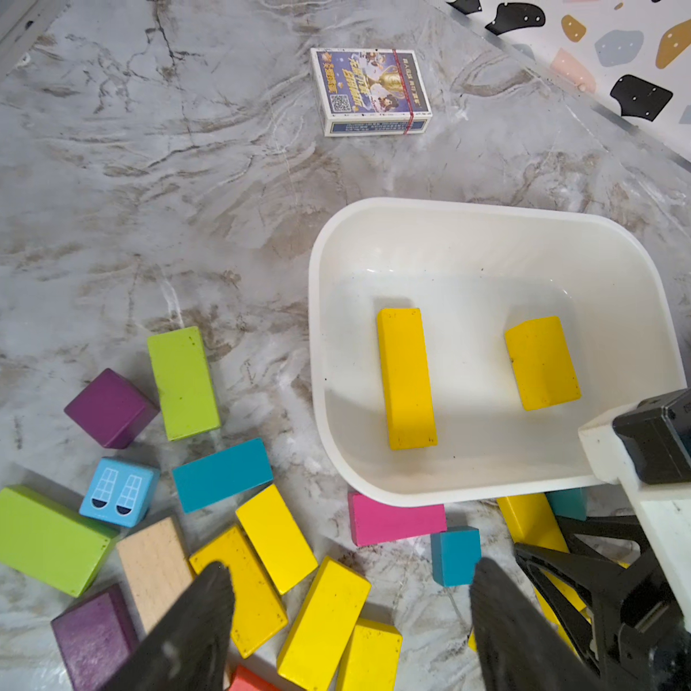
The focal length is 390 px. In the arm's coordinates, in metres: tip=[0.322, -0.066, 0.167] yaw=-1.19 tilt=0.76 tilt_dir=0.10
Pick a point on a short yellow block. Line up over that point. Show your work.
Short yellow block: at (273, 531)
Where the gripper would land: (292, 517)
Gap right in the picture ≈ -0.010 m
Gap up in the picture ≈ -0.007 m
Picture right, in the arm's axes = (cos(yaw), sin(yaw)) = (cos(-1.19), sin(-1.19)) = (0.372, -0.928)
Picture up, in the arm's axes = (-sin(yaw), cos(yaw)) = (0.928, 0.372)
Move = gap right × picture right + gap up × picture up = -0.010 × (0.372, -0.928) + (-0.007) × (0.928, 0.372) = (-0.010, 0.007) m
New position = tip + move = (0.322, -0.066) + (-0.010, 0.007) = (0.312, -0.059) m
Length of the move = √((-0.010)² + 0.007²) = 0.012 m
Already lined up (within 0.02 m)? 0.012 < 0.02, so yes
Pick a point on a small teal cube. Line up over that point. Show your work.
Small teal cube: at (119, 495)
Where the gripper would land: (292, 517)
Gap right in the picture ≈ -0.091 m
Gap up in the picture ≈ 0.012 m
Picture right, in the arm's axes = (cos(yaw), sin(yaw)) = (cos(-1.19), sin(-1.19)) = (0.372, -0.928)
Picture up, in the arm's axes = (-sin(yaw), cos(yaw)) = (0.928, 0.372)
Move = gap right × picture right + gap up × picture up = -0.091 × (0.372, -0.928) + 0.012 × (0.928, 0.372) = (-0.023, 0.089) m
New position = tip + move = (0.322, -0.066) + (-0.023, 0.089) = (0.299, 0.023) m
Length of the move = √((-0.023)² + 0.089²) = 0.092 m
Already lined up (within 0.02 m)? 0.092 ≥ 0.02, so no
